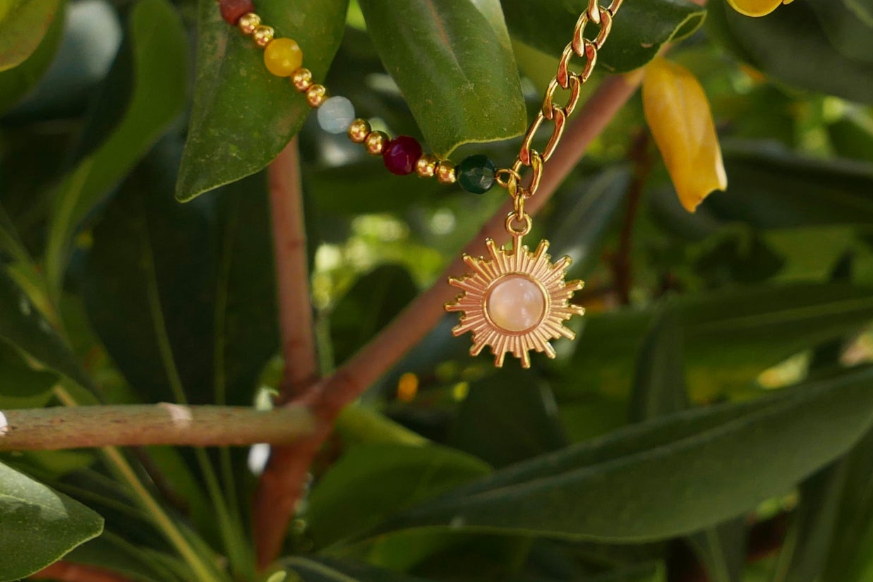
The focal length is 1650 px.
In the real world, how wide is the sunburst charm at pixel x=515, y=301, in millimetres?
18 mm, roughly.

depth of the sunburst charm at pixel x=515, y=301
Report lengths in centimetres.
About 23 cm.

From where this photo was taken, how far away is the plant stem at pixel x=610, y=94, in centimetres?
The plant stem at pixel x=610, y=94 sits about 25 cm away.

